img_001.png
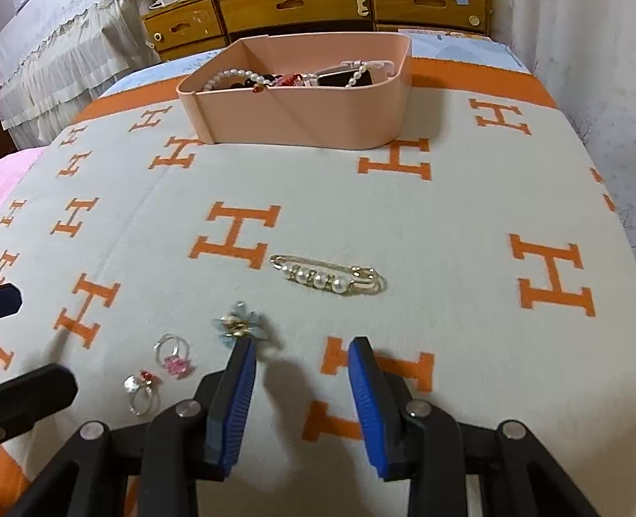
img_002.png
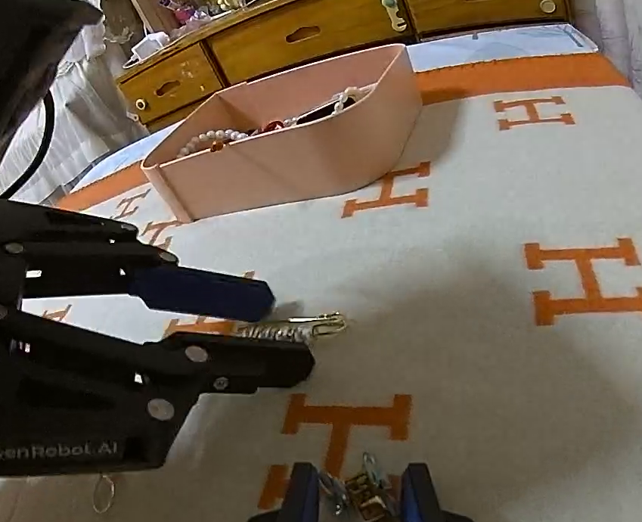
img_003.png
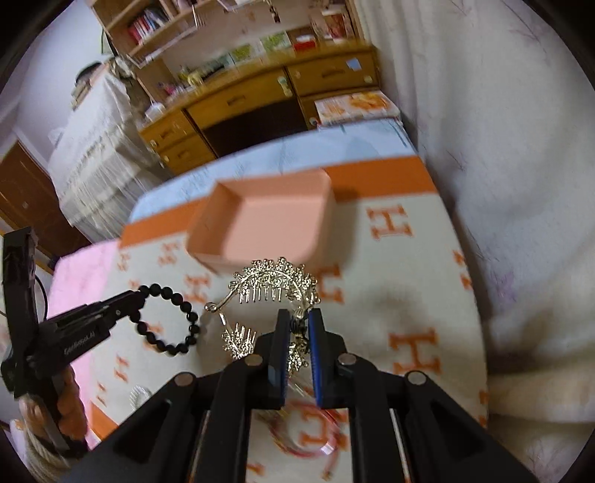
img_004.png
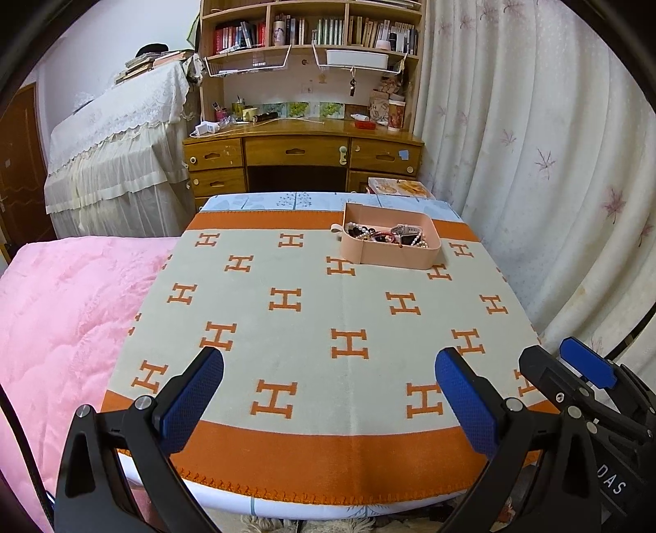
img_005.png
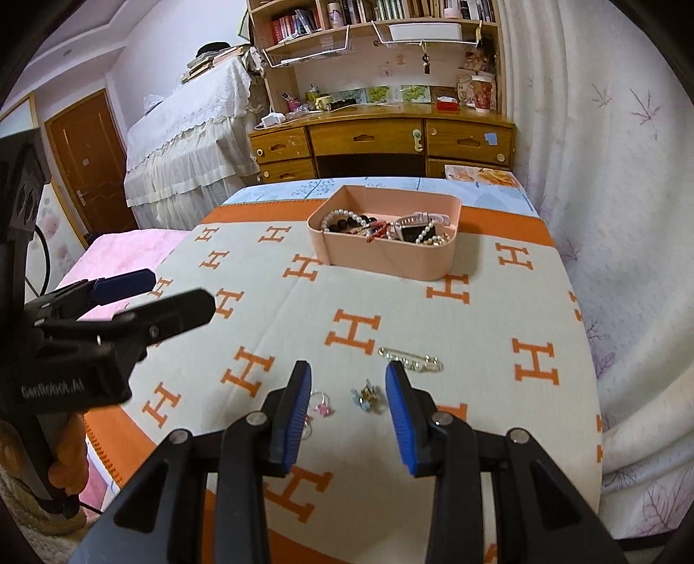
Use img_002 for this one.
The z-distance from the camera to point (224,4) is 52.3 inches.
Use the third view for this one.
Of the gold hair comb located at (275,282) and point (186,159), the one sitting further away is point (186,159).
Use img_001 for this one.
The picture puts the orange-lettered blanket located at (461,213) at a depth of 6.5 inches.
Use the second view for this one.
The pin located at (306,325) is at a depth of 7.3 inches.
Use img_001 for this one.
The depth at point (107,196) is 9.1 inches.
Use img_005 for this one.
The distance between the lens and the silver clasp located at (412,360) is 8.4 inches.
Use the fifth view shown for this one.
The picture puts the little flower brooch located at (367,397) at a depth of 7.8 inches.
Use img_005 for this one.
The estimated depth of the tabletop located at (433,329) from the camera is 9.2 inches.
